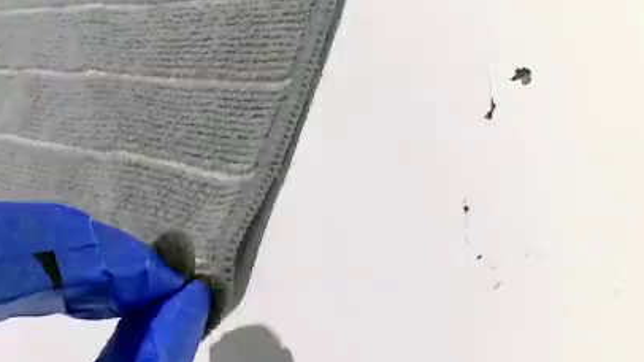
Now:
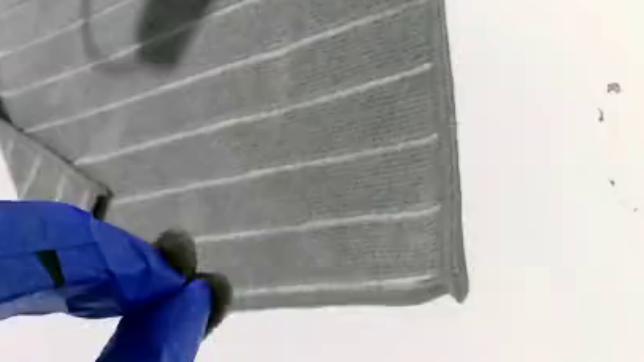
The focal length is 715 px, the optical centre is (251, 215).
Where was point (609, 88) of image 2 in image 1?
[517, 74]
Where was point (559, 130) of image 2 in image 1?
[430, 115]
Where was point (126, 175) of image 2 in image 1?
out of view
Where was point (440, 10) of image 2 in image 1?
out of view
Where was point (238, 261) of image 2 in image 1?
[27, 174]
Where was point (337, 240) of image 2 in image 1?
[131, 182]
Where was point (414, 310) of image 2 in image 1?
hidden
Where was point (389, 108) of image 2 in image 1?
[255, 33]
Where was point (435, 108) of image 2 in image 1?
[303, 47]
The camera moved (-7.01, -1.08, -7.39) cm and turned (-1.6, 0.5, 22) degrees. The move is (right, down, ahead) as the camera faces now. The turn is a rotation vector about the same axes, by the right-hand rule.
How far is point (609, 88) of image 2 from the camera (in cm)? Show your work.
Match in image 1: (517, 74)
Lens distortion: small
Corrected for the turn = (517, 74) rotated by (1.6, -0.5, -22) degrees = (436, -35)
Shift in x = 436 - 609 = -173 px
Pixels from centre = 436 - 251 = 185 px
Depth = (focal length × move right - pixels from centre × move ahead) / shift = (715 × (-7.01) - 185 × (-7.39)) / (-173) = (-5012.15 - (-1367.15)) / (-173) = -3645 / (-173) = 21.1 cm
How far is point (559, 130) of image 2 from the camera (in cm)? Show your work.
Match in image 1: (430, 115)
Lens distortion: small
Corrected for the turn = (430, 115) rotated by (1.6, -0.5, -22) degrees = (370, 36)
Shift in x = 370 - 559 = -189 px
Pixels from centre = 370 - 251 = 119 px
Depth = (focal length × move right - pixels from centre × move ahead) / shift = (715 × (-7.01) - 119 × (-7.39)) / (-189) = (-5012.15 - (-879.41)) / (-189) = -4132.74 / (-189) = 21.9 cm
